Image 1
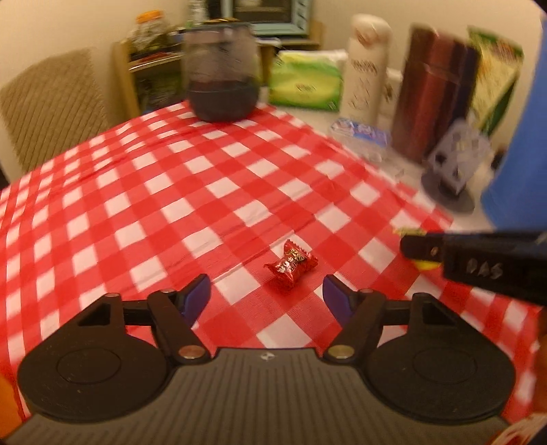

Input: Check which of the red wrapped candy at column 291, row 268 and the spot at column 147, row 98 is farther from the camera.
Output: the spot at column 147, row 98
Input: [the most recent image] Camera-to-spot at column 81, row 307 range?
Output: ~164 mm
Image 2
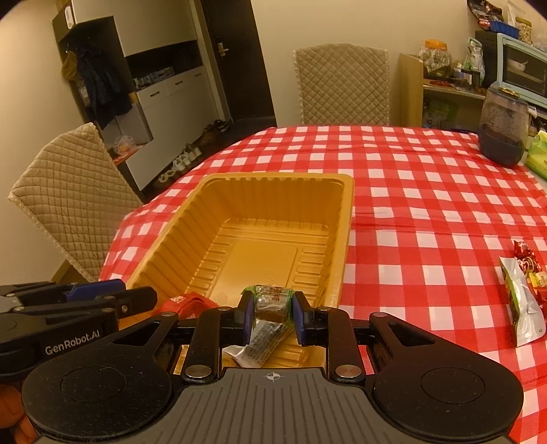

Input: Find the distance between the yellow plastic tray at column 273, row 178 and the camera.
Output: ~335 mm
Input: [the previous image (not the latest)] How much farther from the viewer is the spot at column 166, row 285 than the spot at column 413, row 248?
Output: ~28 mm
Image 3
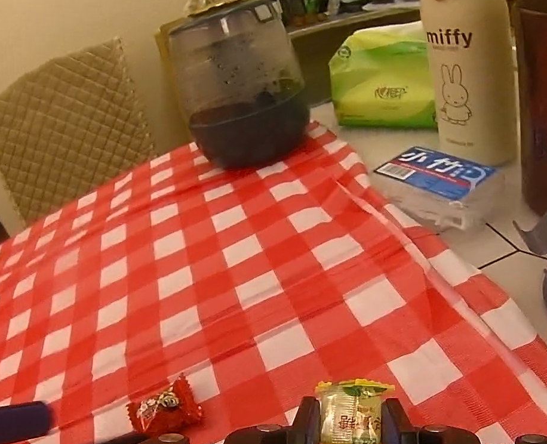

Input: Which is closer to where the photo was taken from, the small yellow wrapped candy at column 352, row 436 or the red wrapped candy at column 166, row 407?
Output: the small yellow wrapped candy
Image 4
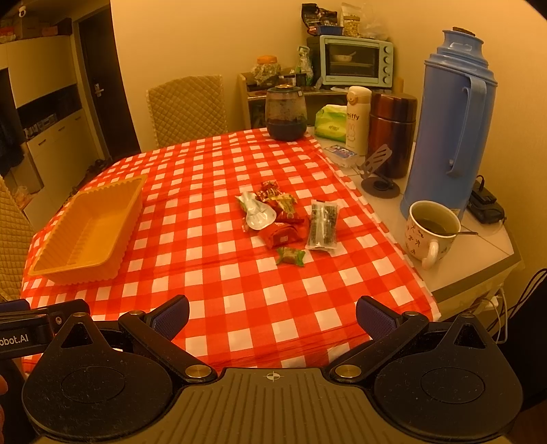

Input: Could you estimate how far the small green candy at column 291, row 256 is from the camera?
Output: ~375 mm
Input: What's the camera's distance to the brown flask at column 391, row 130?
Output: ~487 mm
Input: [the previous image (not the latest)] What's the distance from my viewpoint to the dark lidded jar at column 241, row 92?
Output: ~411 mm
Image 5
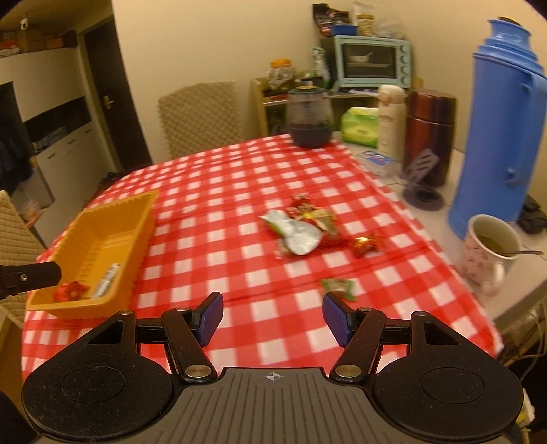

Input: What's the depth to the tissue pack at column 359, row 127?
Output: ~646 mm
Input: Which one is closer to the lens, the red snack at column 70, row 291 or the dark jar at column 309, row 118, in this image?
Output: the red snack
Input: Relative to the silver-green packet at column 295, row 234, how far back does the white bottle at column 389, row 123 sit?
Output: ~138 mm
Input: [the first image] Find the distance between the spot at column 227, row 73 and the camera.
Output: ~334 mm
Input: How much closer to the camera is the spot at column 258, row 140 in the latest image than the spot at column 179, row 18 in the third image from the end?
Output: 414 mm
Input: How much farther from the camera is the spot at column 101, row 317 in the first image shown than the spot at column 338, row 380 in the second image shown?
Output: 23 mm
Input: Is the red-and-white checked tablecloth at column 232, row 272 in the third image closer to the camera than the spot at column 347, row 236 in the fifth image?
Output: yes
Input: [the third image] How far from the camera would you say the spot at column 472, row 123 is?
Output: ~318 mm
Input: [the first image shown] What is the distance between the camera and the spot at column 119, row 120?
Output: ~1019 mm
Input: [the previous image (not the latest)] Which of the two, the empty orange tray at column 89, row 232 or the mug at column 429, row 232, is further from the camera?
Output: the empty orange tray
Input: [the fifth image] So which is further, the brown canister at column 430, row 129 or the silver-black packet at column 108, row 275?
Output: the brown canister
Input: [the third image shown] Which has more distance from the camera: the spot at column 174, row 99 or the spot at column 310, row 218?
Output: the spot at column 174, row 99
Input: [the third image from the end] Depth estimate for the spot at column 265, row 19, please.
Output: ~396 mm
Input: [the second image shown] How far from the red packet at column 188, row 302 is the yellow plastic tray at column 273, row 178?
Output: ~191 mm
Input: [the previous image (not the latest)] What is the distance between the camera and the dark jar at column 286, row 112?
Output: ~685 mm
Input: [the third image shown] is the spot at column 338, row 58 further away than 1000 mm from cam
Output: no
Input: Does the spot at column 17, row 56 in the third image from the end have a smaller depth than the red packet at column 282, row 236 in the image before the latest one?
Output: no
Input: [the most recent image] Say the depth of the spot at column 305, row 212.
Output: ~430 mm
